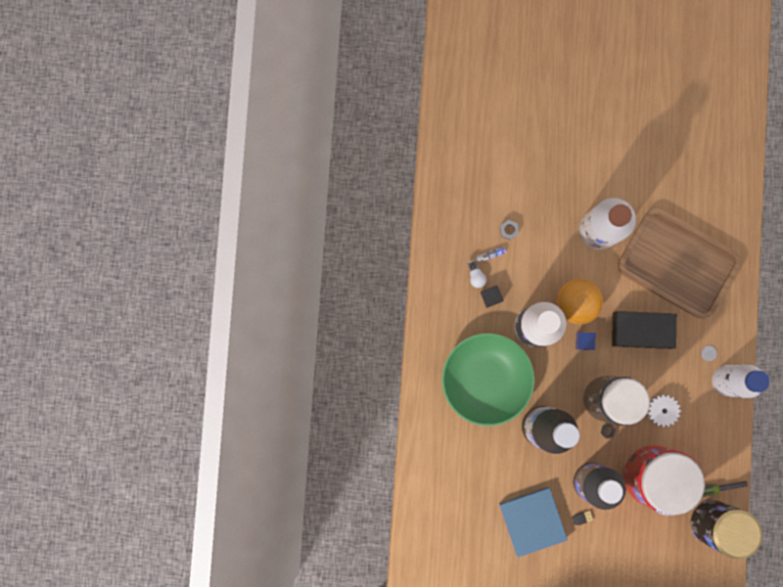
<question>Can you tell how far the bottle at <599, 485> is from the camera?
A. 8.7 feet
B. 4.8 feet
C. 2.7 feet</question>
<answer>B.</answer>
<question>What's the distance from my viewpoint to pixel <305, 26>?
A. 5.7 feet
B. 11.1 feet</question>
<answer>A.</answer>
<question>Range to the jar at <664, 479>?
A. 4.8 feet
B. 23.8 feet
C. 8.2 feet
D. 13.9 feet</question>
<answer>A.</answer>
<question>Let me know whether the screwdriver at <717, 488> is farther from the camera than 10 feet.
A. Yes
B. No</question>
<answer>B.</answer>
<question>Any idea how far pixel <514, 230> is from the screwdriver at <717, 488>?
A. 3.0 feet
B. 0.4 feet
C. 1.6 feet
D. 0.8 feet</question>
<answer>C.</answer>
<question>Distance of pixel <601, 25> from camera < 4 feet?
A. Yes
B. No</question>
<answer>B.</answer>
